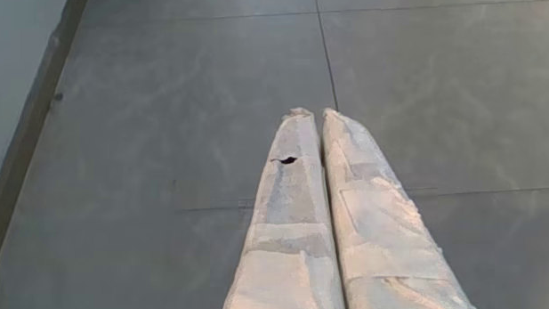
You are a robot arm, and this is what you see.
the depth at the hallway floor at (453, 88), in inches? I'd say 47.9 in.
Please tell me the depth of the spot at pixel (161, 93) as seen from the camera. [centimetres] About 122.4 cm.
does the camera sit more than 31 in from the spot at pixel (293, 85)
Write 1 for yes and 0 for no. 1
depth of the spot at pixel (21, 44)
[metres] I'd estimate 1.101 m.
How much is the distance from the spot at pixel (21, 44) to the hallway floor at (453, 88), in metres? I'd say 0.870 m.
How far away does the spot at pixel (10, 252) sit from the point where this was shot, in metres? The depth is 0.937 m.
